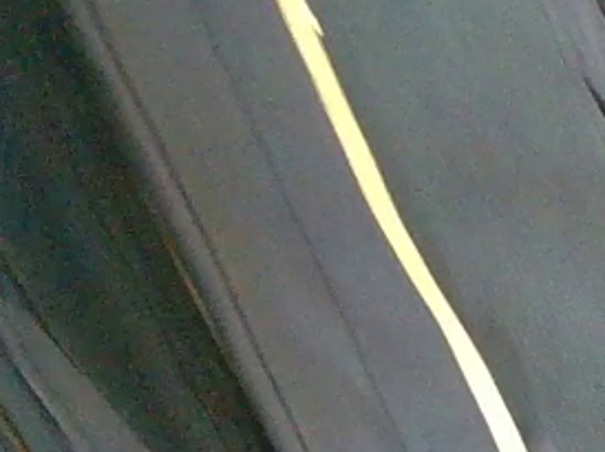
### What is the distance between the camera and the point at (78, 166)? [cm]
Approx. 18.7 cm.

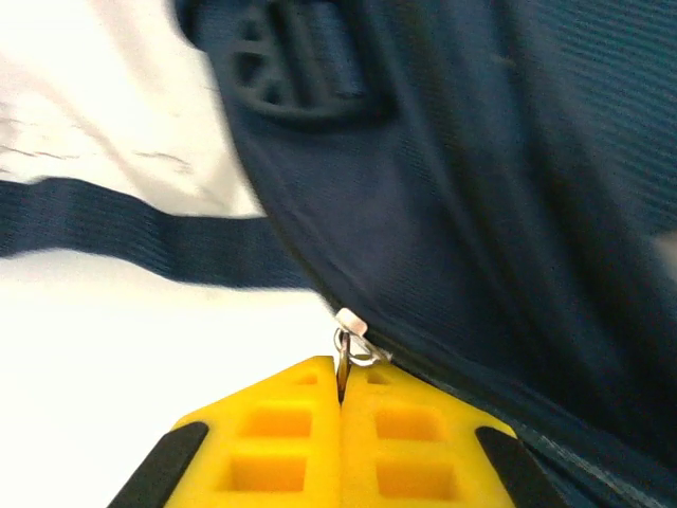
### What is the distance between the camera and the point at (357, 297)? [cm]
Approx. 9.2 cm.

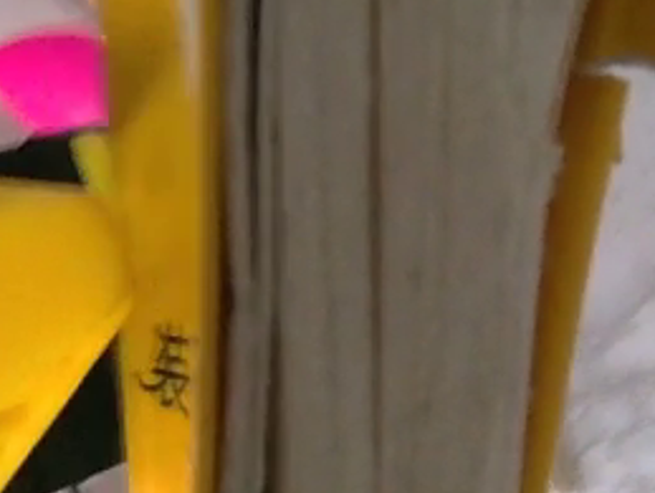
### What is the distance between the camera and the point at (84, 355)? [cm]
Approx. 12.4 cm.

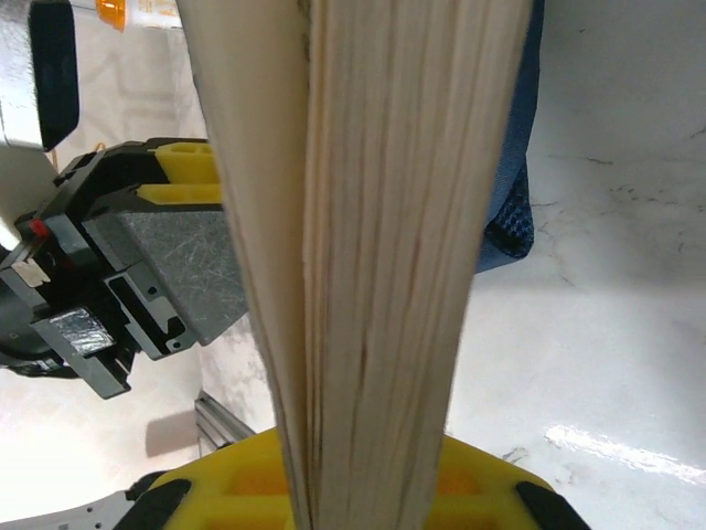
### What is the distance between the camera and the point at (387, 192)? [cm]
Approx. 4.7 cm.

